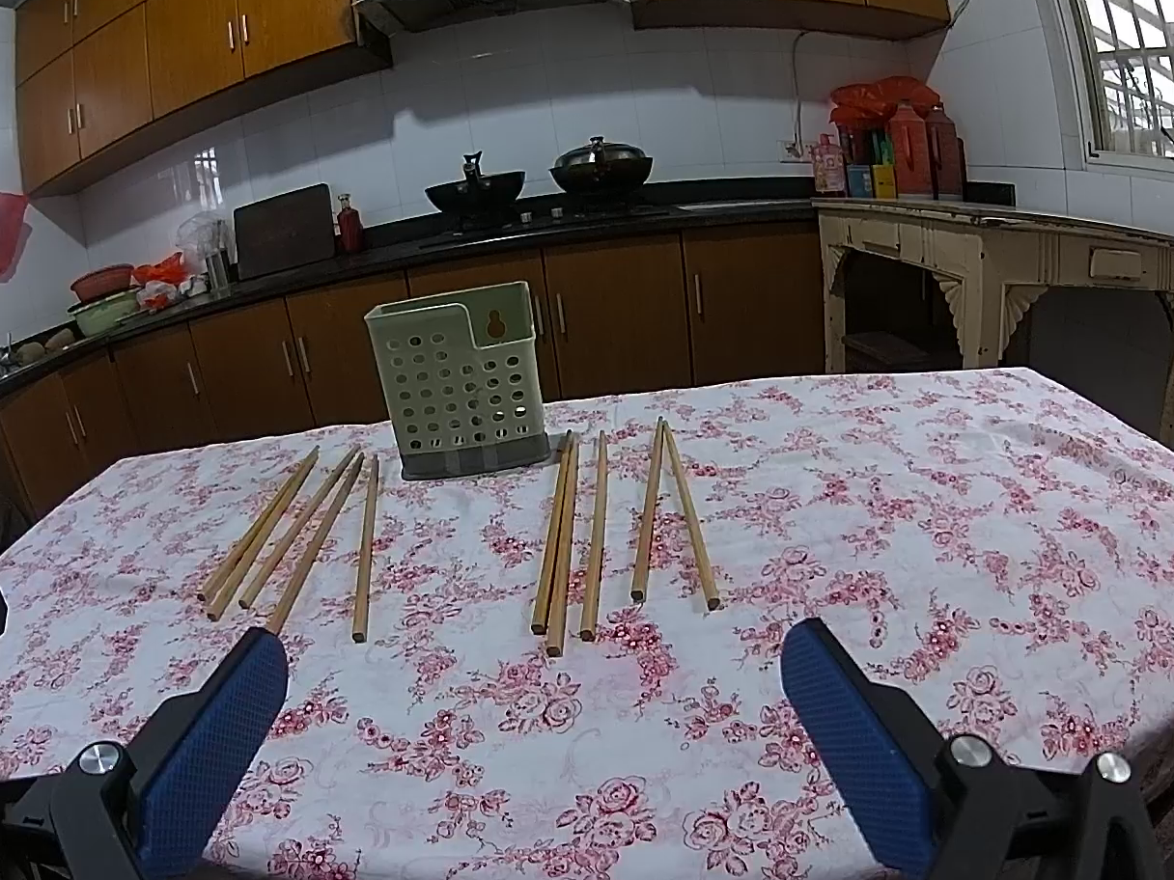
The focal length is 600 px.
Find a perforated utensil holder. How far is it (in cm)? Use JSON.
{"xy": [453, 355], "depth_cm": 45.5}
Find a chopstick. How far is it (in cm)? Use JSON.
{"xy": [314, 547], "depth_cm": 40.9}
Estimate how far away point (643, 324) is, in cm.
160.0
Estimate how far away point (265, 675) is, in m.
0.099
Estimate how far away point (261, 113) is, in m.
1.870
